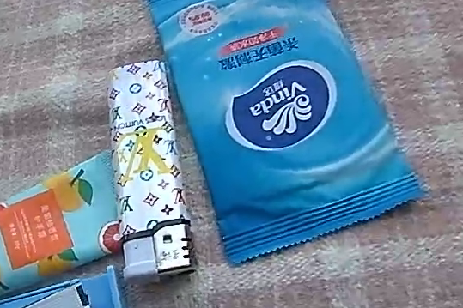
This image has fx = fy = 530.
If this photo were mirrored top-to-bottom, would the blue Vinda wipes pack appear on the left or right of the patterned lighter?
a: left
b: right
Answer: b
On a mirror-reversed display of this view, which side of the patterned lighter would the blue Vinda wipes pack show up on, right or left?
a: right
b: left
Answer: b
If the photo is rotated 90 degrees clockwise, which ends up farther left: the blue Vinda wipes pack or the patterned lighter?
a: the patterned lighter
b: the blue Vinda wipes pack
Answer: a
